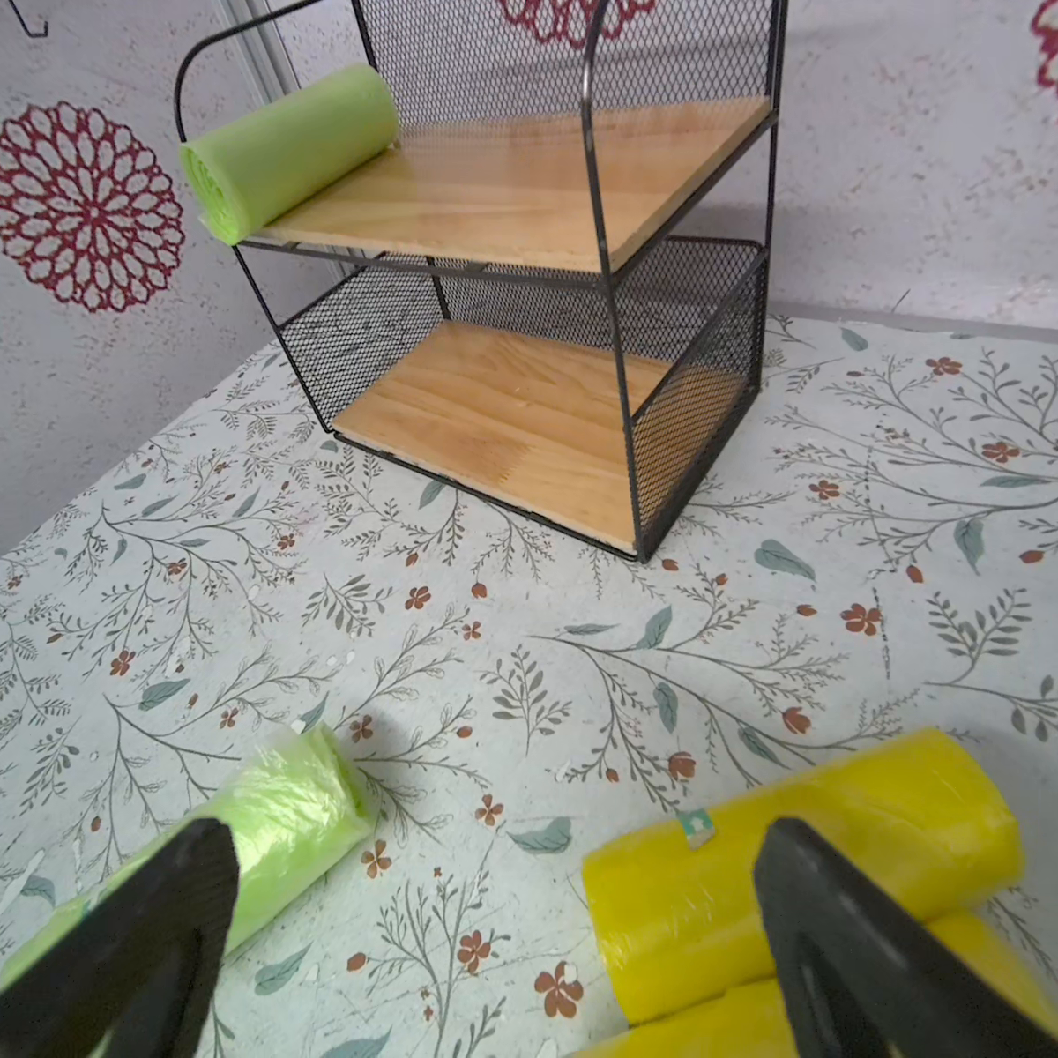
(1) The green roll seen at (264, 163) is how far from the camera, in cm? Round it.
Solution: About 35 centimetres from the camera.
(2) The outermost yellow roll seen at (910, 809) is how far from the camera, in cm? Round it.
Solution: About 19 centimetres from the camera.
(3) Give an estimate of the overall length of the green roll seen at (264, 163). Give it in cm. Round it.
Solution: Best guess, 14 centimetres.
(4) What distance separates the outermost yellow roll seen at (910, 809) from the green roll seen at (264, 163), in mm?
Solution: Around 423 millimetres, point to point.
